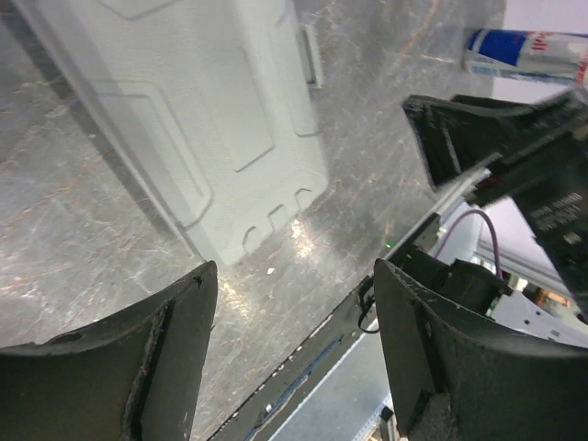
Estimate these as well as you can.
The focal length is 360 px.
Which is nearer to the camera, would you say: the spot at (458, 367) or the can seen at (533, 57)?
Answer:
the spot at (458, 367)
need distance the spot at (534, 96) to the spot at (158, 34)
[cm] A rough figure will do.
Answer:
~60 centimetres
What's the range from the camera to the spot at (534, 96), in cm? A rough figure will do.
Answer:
~56 centimetres
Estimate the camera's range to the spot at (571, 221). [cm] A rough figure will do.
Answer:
~22 centimetres
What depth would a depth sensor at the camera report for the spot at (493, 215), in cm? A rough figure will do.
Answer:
~77 centimetres
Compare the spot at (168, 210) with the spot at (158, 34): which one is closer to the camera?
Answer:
the spot at (158, 34)
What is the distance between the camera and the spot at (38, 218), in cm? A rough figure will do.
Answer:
~20 centimetres
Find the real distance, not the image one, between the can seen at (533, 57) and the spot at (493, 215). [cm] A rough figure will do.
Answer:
~44 centimetres
